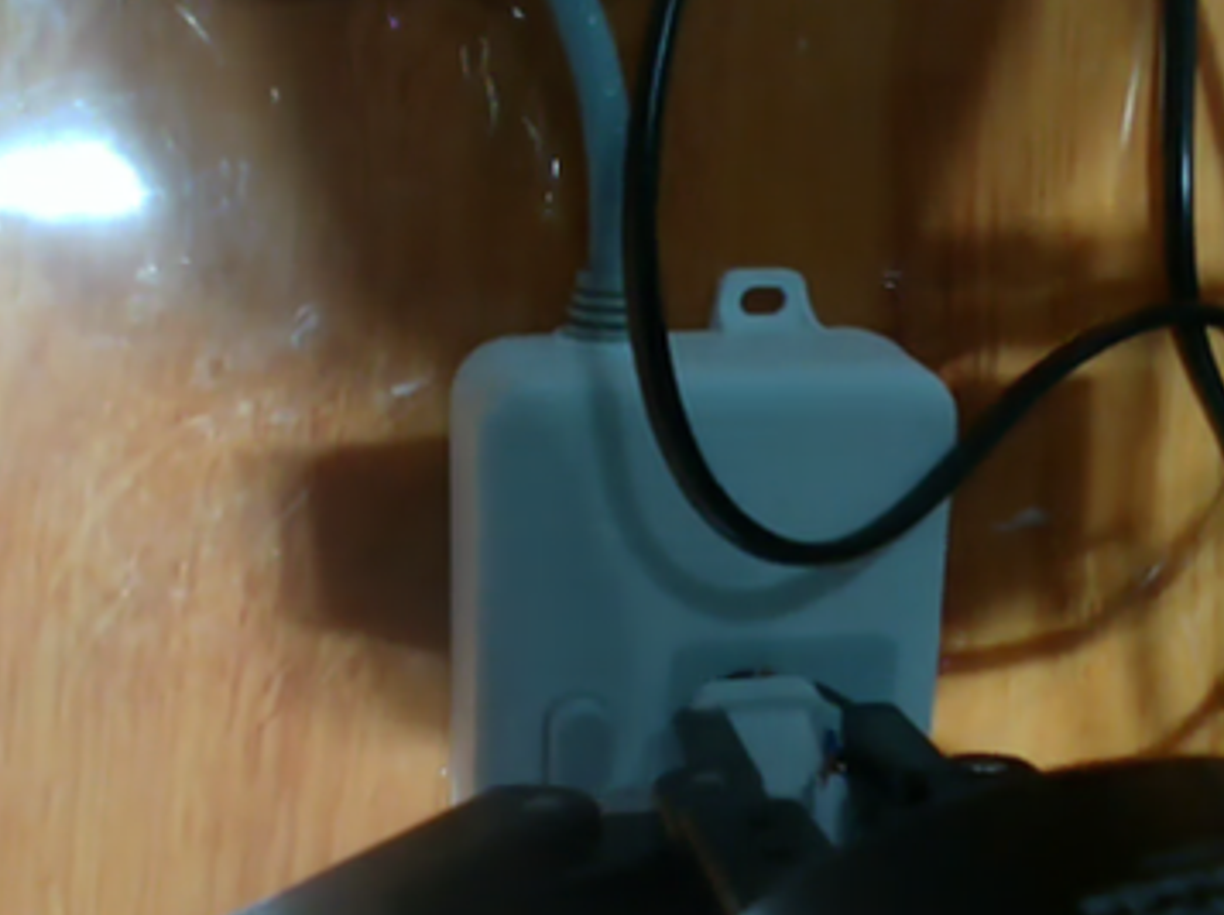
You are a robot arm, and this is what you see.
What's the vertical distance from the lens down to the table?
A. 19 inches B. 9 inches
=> B.
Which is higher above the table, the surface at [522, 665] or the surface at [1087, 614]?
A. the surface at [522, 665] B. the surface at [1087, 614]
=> A.
